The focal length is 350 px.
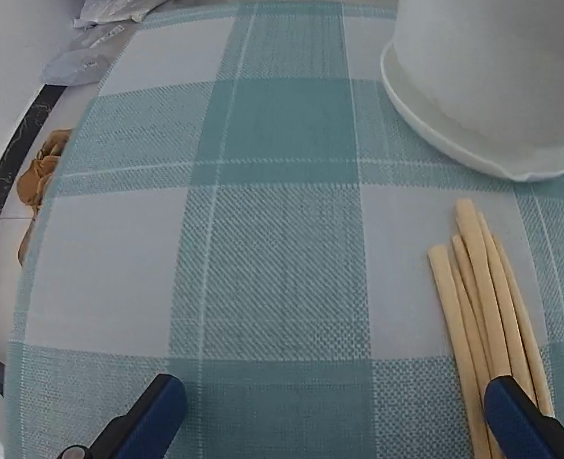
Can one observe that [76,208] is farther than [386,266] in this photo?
Yes

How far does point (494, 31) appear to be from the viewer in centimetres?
8.3

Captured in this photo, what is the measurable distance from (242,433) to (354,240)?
8.1cm

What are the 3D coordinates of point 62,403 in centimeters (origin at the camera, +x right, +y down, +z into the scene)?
(-9.1, 6.3, 10.7)

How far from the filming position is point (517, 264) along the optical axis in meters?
0.12

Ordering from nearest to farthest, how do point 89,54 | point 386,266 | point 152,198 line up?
point 386,266 < point 152,198 < point 89,54

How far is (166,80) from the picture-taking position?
0.18 metres

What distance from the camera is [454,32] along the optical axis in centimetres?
9.7

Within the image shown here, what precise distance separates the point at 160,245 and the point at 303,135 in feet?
0.26

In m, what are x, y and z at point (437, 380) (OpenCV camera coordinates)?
(0.053, 0.051, 0.104)

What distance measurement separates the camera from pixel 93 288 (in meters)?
0.13

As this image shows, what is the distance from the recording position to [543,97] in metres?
0.09

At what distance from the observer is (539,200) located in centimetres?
13.4

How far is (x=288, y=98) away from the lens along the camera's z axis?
6.60 inches

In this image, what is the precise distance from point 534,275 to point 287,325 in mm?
104

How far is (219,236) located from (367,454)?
3.75 inches

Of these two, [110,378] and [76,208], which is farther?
[76,208]

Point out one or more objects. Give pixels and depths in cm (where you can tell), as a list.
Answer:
- teal checked tablecloth (277, 247): 13.1 cm
- brown cloth (38, 178)
- white utensil holder (505, 64): 9.0 cm
